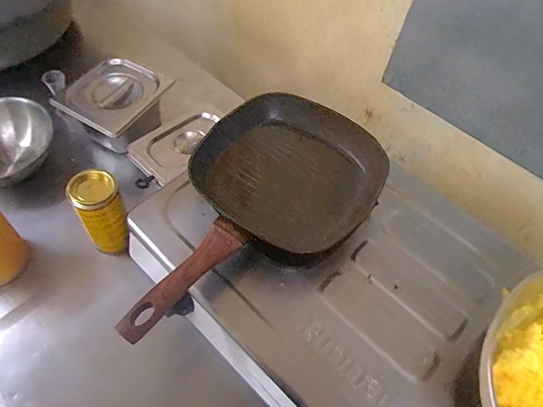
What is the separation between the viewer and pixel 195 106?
0.942m

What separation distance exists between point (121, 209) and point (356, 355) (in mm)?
383

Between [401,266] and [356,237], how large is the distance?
0.071 metres

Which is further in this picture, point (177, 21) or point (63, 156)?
point (177, 21)

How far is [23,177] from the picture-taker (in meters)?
0.771

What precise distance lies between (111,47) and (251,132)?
2.626 ft

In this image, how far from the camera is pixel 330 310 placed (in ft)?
1.815

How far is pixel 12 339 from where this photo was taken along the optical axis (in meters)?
0.608

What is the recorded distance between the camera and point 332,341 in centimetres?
53.1

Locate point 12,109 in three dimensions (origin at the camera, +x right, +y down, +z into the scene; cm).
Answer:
(-50.4, -18.3, 78.8)

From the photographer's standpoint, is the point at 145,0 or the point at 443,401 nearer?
the point at 443,401

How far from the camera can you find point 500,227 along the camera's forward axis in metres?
1.006

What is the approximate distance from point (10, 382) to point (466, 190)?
0.969 meters

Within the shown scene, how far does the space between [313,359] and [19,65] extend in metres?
0.950

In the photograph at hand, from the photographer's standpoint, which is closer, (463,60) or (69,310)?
(69,310)

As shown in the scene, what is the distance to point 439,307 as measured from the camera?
0.573 meters

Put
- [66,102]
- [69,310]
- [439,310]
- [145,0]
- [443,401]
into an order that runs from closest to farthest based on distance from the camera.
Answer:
[443,401] < [439,310] < [69,310] < [66,102] < [145,0]

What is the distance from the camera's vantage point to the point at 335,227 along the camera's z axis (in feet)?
1.967

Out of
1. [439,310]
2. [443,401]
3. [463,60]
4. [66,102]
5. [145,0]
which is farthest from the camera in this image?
[145,0]

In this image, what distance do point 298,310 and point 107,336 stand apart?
0.321 metres

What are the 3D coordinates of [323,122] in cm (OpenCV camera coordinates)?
(7.9, -12.5, 65.9)

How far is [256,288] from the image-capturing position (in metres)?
0.551

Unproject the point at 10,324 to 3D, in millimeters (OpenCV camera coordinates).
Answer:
(-398, 185, 617)
